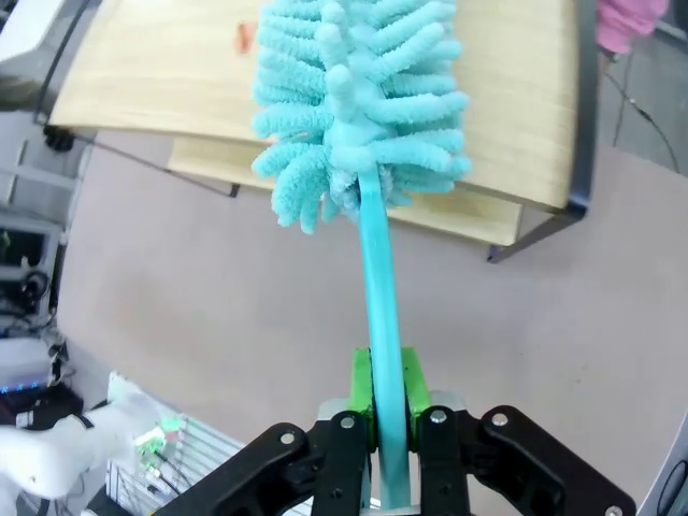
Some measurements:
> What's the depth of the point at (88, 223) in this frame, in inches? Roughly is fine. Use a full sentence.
Seen from the camera, the point at (88, 223) lies at a depth of 27 inches.
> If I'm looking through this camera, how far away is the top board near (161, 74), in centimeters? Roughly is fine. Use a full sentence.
The camera sees the top board near (161, 74) at a depth of 22 centimeters.
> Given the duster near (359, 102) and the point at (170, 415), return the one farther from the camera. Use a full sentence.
Of the duster near (359, 102) and the point at (170, 415), the more distant from the viewpoint is the point at (170, 415).
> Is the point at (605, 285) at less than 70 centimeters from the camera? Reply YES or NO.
YES
